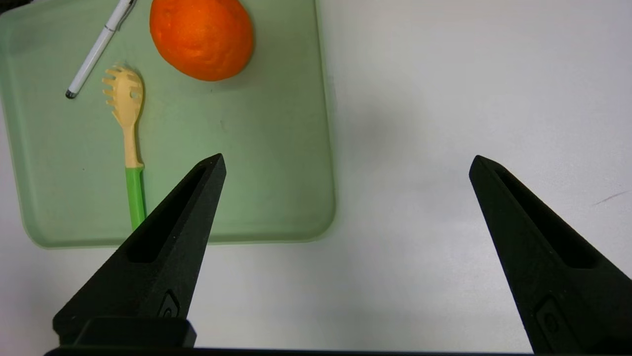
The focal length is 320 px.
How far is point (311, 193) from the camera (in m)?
0.291
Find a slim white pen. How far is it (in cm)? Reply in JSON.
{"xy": [97, 48], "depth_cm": 32.9}
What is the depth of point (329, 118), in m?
0.281
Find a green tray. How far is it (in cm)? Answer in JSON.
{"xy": [251, 116], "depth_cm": 30.0}
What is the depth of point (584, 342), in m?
0.064
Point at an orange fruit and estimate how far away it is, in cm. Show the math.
Position in the image: (200, 28)
Edges: (153, 40), (253, 40)
Apparent size = 253 - 153 = 100 px
Real size ~ 7.6 cm
Distance = focal length * real size / apparent size = 320 * 7.6 / 100 = 24.3 cm
